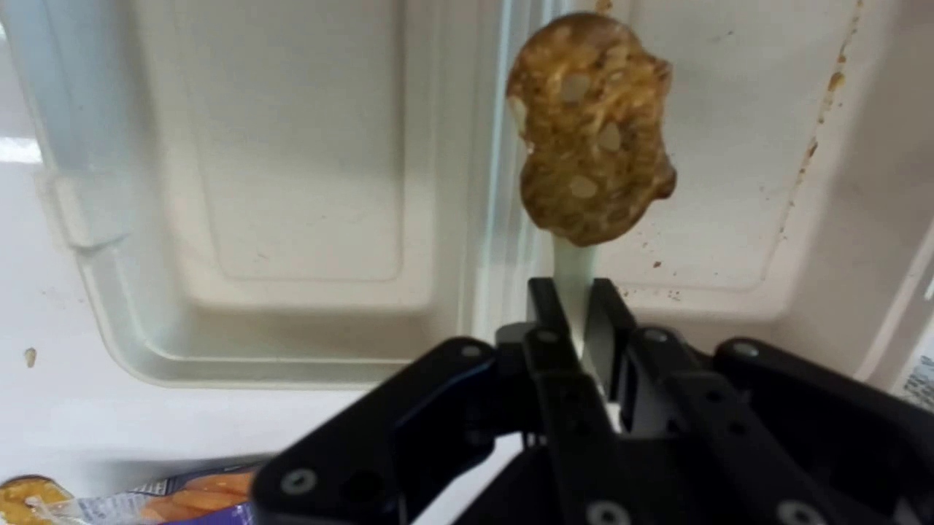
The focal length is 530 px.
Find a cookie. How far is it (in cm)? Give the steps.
Position in the image: (595, 130)
Edges: (519, 132), (663, 125)
Size in pixels = √((663 − 519)² + (132 − 125)²) = 144 px
Physical size ≈ 3.7 cm
Depth = focal length × physical size ÷ size in pixels = 530 × 3.7 ÷ 144 = 13.6 cm
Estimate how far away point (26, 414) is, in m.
0.25
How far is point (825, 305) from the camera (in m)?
0.23
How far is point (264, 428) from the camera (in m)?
0.27
